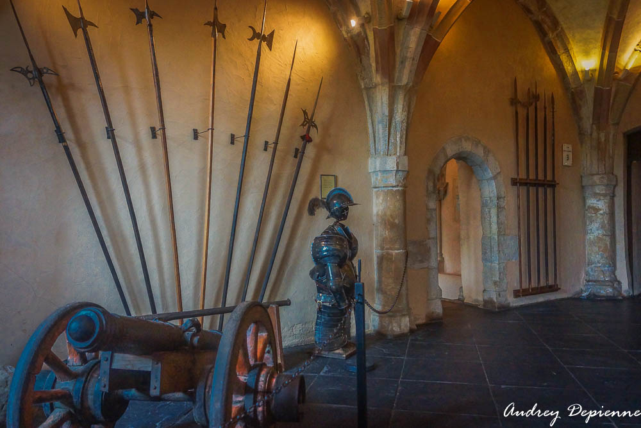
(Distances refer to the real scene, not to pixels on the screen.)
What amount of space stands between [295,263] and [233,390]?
111 inches

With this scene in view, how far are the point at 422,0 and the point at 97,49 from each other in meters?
3.27

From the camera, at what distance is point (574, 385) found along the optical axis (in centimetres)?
326

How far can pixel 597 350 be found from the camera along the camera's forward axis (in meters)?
4.17

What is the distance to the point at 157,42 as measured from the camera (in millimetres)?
3688

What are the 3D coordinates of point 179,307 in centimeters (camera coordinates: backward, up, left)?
(-346, -77, 116)

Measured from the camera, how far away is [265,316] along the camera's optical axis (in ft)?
6.89

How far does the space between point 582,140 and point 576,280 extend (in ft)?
7.90

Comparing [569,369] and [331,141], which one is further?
[331,141]

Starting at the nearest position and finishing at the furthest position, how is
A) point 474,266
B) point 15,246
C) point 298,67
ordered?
point 15,246 → point 298,67 → point 474,266

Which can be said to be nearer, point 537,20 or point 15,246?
point 15,246

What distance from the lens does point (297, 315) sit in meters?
4.41

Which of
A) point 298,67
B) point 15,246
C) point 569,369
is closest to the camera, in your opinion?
point 15,246

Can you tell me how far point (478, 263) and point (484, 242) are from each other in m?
0.34

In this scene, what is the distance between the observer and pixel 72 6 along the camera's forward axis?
3.29 m

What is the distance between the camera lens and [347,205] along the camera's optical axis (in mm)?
3988

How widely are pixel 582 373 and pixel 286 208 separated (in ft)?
9.73

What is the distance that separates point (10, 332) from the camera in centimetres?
298

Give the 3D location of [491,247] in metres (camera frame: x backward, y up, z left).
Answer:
(-6.08, -0.49, -2.50)

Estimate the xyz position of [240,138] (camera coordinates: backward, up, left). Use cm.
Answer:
(-411, 74, 78)

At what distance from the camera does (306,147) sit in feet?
14.8

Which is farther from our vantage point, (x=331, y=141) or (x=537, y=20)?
(x=537, y=20)

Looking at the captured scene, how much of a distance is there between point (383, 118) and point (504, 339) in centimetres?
280
